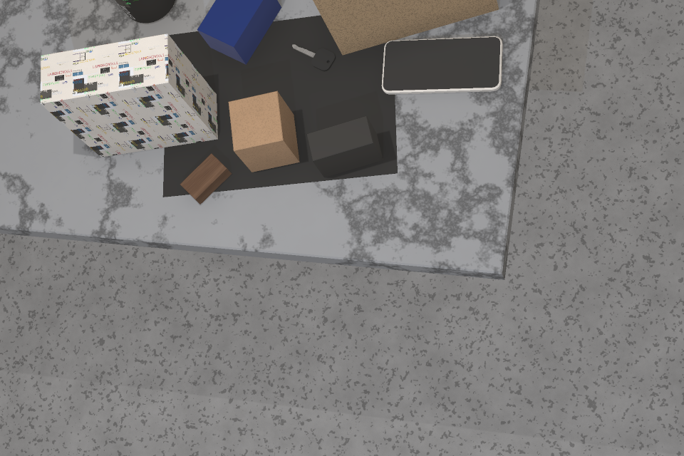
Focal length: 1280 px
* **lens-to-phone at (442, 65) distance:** 1.55 meters.
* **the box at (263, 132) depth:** 1.51 meters.
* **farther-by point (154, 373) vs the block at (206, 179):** 0.72 meters.
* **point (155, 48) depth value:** 1.46 meters.
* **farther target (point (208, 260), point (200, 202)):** Point (208, 260).
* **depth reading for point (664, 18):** 2.27 meters.
